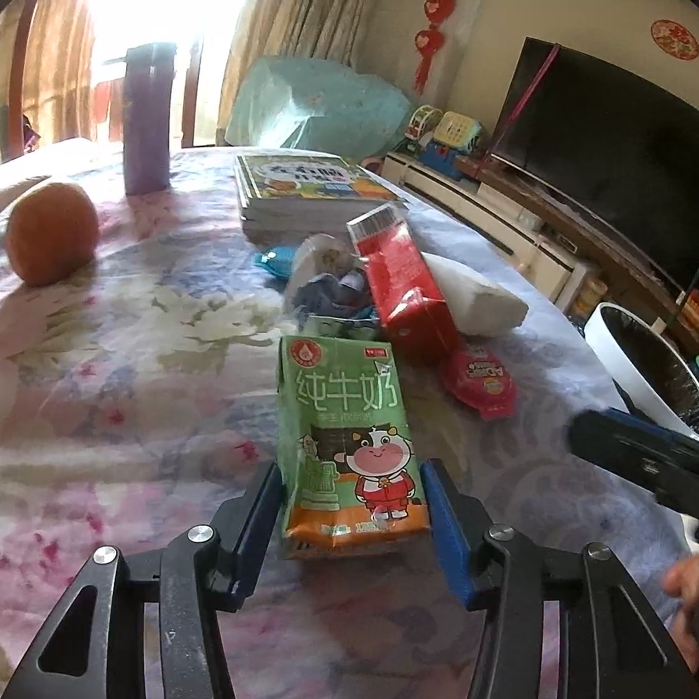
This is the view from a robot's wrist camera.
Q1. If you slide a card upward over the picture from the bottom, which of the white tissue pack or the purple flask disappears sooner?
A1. the white tissue pack

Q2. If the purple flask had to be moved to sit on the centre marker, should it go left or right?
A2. right

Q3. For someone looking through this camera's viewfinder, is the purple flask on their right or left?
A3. left

